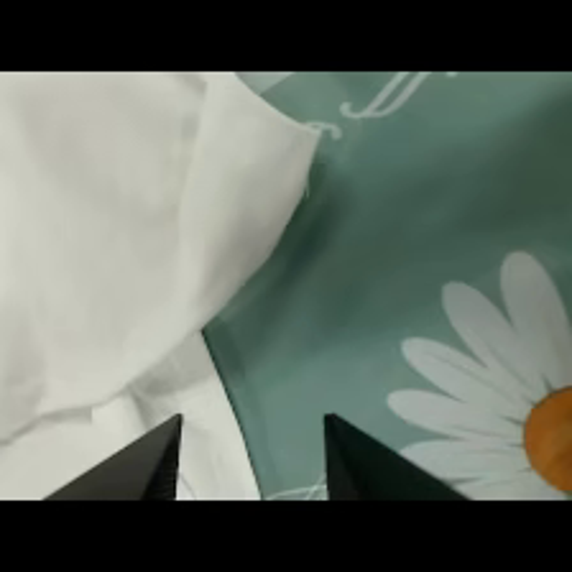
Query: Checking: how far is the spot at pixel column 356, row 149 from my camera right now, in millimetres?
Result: 183mm
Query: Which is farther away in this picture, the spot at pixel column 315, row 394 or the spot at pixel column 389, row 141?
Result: The spot at pixel column 315, row 394
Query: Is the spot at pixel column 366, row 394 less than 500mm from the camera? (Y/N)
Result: Y
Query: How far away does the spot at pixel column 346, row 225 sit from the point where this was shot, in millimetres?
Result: 193mm
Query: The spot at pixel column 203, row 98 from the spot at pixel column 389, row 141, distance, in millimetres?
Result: 67mm
